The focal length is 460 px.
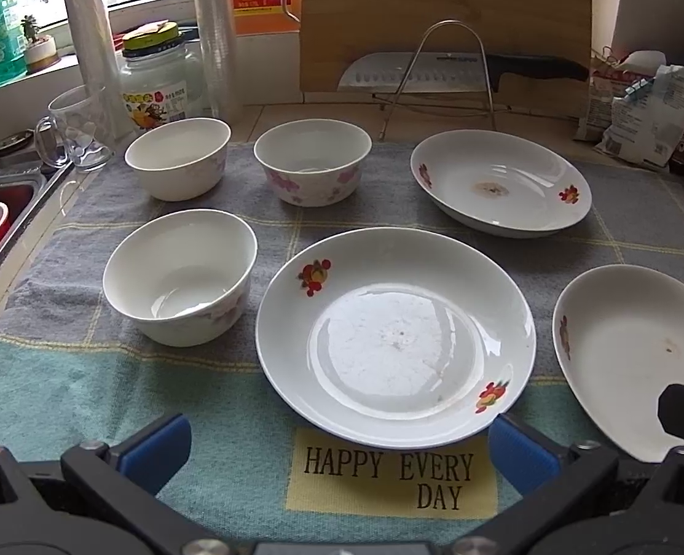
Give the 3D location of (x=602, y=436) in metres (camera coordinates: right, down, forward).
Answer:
(0.169, 0.100, 0.248)

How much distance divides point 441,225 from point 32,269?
39.3 cm

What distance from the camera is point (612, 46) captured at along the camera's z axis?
0.503 m

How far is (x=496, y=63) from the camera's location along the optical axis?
45.8cm

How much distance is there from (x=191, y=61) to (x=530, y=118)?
0.463m

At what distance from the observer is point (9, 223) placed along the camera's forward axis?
456mm

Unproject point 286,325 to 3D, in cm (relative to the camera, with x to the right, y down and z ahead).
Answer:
(-3.7, 3.1, 30.0)

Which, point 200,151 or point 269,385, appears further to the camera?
point 200,151

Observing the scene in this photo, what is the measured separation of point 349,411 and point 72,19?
1.874 feet

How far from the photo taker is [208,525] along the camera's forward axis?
0.719 ft

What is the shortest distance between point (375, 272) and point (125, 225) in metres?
0.254

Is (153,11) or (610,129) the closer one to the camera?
(610,129)

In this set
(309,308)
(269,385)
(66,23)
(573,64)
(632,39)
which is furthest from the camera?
(66,23)

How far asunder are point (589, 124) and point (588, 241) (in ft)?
0.784

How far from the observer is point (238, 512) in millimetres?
226

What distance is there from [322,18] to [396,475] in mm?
475

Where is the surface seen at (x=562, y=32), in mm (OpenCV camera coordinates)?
(264, -300, 448)

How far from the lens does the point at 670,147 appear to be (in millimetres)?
461

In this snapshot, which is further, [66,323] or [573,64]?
[573,64]

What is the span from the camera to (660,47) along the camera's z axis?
0.478m

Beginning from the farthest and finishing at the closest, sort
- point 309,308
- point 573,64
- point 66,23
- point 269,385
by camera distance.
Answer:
point 66,23, point 573,64, point 309,308, point 269,385

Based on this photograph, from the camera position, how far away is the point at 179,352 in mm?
304

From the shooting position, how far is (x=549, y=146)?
0.526 meters
